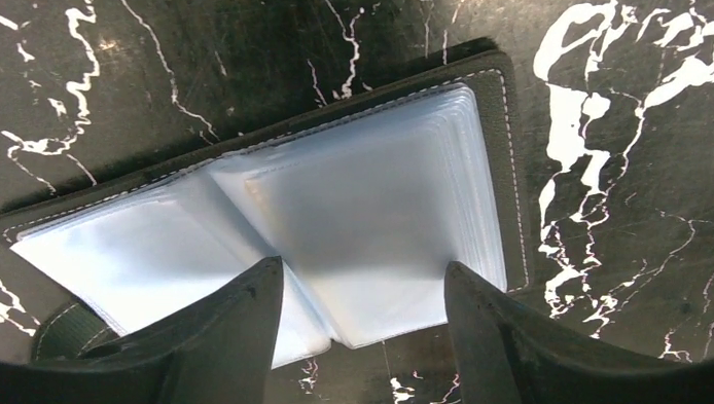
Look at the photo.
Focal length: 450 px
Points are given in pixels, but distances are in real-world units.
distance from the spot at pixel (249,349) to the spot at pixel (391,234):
5.5 cm
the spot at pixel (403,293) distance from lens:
15.8 cm
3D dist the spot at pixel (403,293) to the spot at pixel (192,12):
10.8 cm
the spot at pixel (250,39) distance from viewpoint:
10.7 cm
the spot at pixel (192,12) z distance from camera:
10.3 cm
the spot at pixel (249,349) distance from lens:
10.6 cm
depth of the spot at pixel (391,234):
13.9 cm
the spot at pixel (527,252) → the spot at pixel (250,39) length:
11.9 cm
